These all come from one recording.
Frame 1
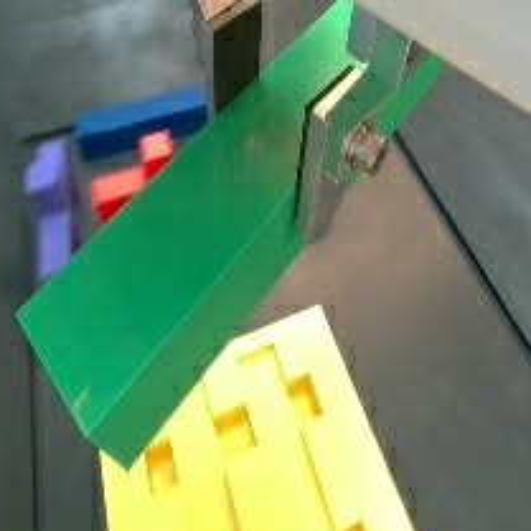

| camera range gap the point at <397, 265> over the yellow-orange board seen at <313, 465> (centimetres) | 16 |
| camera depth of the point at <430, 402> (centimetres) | 44 |
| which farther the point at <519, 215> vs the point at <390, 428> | point at <519, 215> |
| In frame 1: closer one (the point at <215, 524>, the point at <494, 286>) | point at <215, 524> |
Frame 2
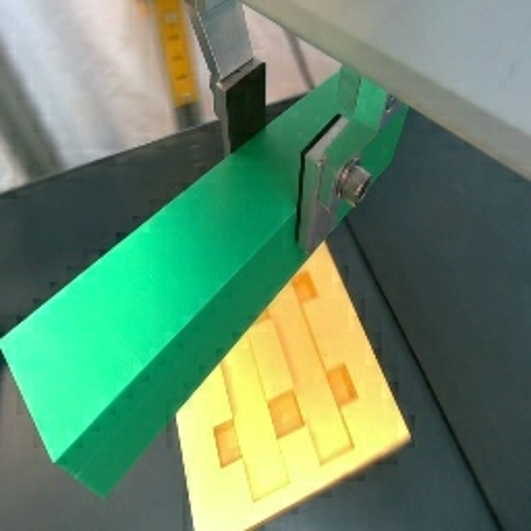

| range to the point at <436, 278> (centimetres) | 41 |
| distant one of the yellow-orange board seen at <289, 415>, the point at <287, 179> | yellow-orange board seen at <289, 415> |
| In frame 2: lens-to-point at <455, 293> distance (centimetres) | 39 |
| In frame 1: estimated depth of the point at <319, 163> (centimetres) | 12 |
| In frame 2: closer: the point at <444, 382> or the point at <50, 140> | point at <444, 382> |
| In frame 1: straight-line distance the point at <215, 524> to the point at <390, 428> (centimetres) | 20 |
